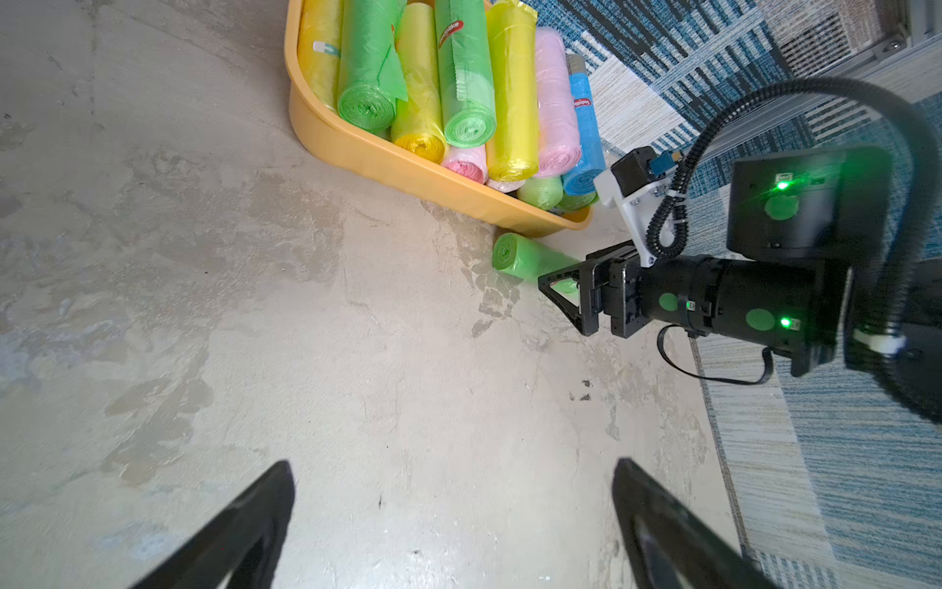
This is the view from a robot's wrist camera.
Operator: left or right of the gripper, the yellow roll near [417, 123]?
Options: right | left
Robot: left
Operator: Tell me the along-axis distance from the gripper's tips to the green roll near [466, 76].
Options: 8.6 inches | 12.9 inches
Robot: 8.6 inches
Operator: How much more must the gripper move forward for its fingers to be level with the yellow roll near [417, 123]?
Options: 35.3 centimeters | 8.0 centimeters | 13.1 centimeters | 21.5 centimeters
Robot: 21.5 centimeters
